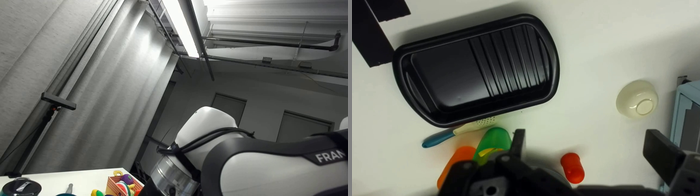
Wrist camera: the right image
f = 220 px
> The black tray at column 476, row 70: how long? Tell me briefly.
I'd put the black tray at column 476, row 70 at 25.8cm.
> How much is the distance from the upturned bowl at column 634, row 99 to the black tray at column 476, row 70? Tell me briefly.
My estimate is 29.4cm.
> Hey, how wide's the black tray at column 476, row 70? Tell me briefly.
It measures about 15.2cm.
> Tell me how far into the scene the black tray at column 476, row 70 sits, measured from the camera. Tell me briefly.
About 37.6cm.
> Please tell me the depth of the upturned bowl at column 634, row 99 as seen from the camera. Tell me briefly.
It's about 41.5cm away.
